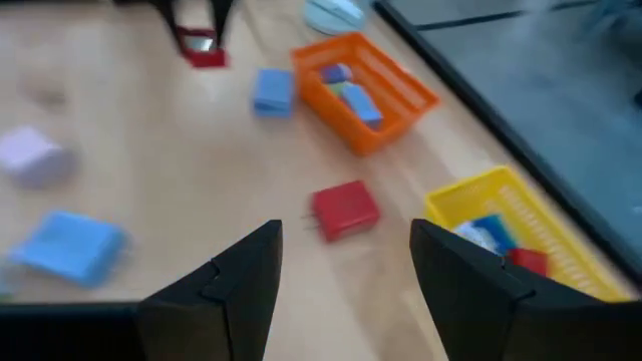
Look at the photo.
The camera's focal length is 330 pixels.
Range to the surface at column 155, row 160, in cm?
Its depth is about 33.4 centimeters.
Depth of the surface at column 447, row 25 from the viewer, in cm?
The camera is 234.2 centimeters from the surface at column 447, row 25.
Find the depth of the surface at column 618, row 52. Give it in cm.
Roughly 251.4 centimeters from the viewpoint.
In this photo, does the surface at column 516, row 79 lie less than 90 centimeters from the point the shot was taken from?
no
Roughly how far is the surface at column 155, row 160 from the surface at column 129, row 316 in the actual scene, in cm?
About 33.6 centimeters apart.
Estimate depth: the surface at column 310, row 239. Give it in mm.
Its depth is about 315 millimeters.
